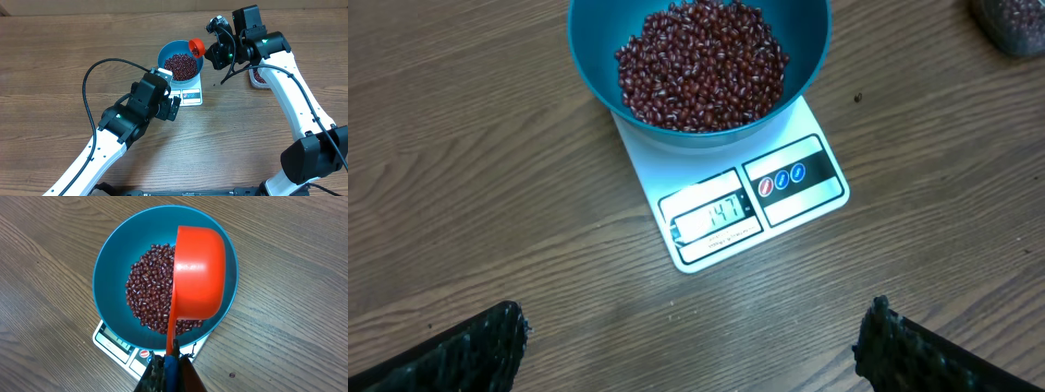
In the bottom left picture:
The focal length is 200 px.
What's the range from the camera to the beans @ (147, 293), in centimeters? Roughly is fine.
28
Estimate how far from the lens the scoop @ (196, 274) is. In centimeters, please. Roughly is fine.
9
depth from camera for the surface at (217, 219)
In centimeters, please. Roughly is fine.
33
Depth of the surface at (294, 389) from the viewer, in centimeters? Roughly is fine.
26
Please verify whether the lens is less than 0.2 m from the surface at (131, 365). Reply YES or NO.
NO
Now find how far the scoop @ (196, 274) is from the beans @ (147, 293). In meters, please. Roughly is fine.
0.19
